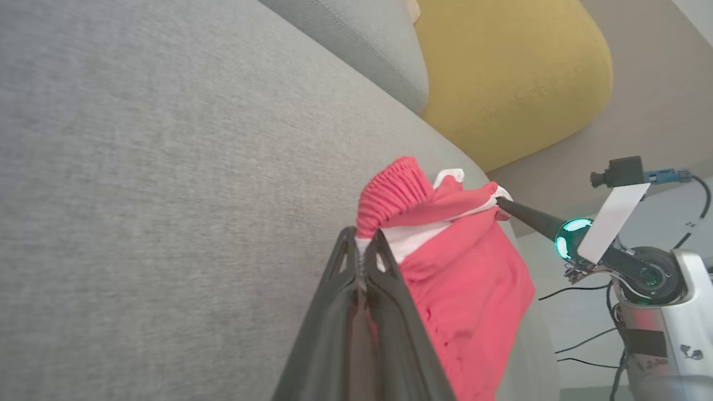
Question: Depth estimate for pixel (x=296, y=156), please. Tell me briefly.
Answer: 6.6 in.

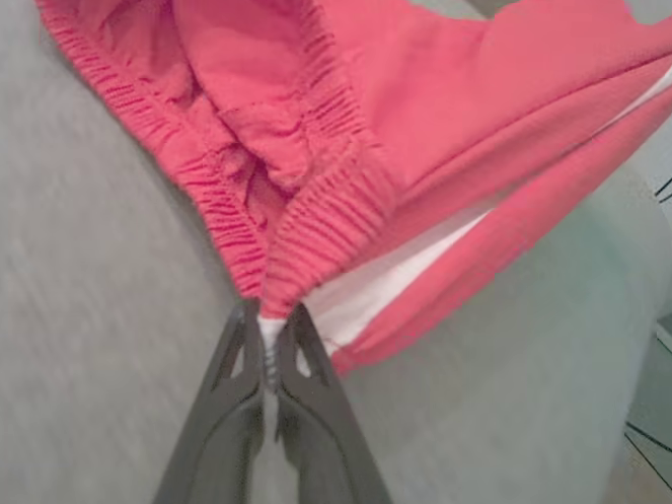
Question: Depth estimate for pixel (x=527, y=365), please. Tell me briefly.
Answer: 8.7 in.

